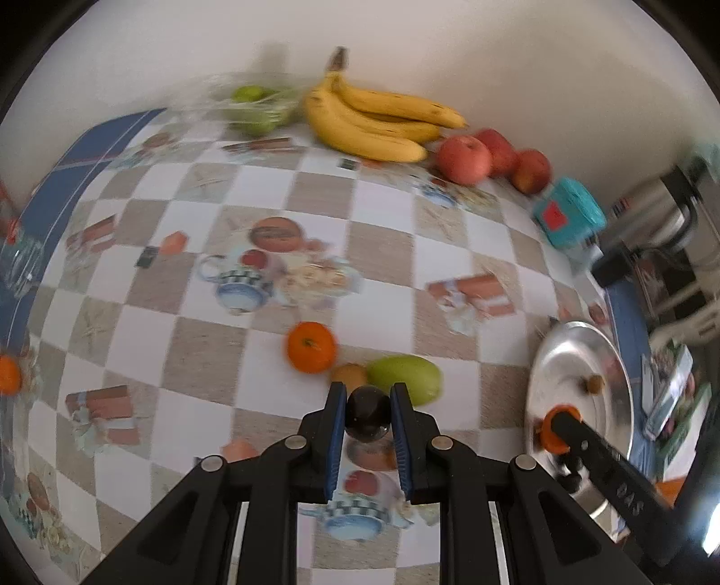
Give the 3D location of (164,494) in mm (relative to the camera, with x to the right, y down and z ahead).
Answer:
(-153, 136, 137)

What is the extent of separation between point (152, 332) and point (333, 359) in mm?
157

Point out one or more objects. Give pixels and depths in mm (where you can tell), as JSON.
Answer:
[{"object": "small dark round fruit", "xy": [367, 412], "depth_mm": 115}, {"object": "green pear", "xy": [405, 378]}, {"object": "small brown fruit", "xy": [349, 375]}, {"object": "orange", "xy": [312, 347], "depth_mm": 181}]

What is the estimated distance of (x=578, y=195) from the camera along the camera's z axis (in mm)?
266

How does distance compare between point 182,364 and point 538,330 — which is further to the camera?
point 538,330

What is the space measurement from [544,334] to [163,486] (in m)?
0.394

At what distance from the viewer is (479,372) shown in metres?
0.232

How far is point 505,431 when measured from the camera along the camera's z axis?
216 mm

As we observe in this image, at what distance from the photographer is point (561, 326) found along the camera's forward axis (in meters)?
0.234

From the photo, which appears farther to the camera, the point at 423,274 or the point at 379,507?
the point at 423,274

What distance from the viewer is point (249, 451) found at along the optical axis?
0.557 feet

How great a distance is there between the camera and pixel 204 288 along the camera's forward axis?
0.678 ft

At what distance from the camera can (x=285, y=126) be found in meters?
0.309

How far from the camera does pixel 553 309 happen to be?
0.283 metres

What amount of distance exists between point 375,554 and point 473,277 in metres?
0.271

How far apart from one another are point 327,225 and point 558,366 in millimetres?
292

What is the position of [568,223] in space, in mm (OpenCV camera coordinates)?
(284, -130, 293)

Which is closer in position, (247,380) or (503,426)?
(247,380)
